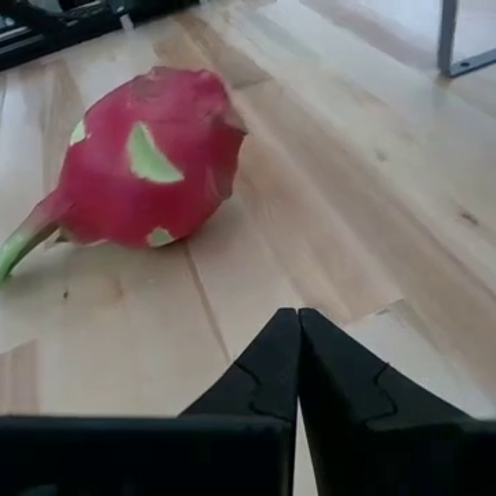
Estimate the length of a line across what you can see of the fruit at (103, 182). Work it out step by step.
True span ≈ 6.9 cm
Edges: (75, 128), (137, 247)
Apparent span = sqrt((137 - 75)^2 + (247 - 128)^2) = 134 px
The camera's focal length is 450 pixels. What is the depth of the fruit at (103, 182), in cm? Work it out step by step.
Depth = focal length * true span / apparent span = 450 * 6.9 / 134 = 23.2 cm
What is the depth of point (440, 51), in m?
0.34
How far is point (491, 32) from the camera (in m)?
0.38
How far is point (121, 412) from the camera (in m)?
0.20
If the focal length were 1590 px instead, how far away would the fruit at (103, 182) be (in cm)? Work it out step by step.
Depth = focal length * true span / apparent span = 1590 * 6.9 / 134 = 81.9 cm
